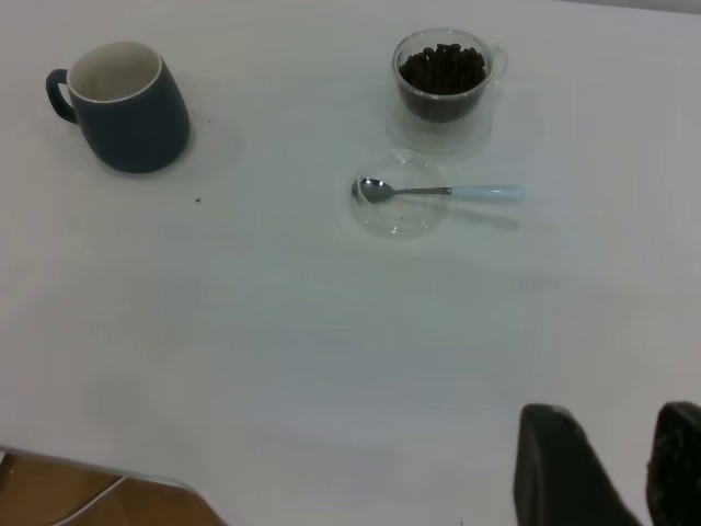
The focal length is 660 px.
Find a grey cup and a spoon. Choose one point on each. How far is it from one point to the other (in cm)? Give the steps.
Grey cup: pixel (128, 115), depth ≈ 54.5 cm
Spoon: pixel (438, 192), depth ≈ 58.2 cm
Difference across the image ≈ 26.4 cm
Depth difference = 58.2 − 54.5 = 3.7 cm
Distance = √(difference across the image² + depth difference²) = √(26.4² + 3.7²) = 26.7 cm
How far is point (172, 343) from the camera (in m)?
0.52
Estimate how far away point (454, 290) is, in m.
0.53
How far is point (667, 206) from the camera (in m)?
0.56
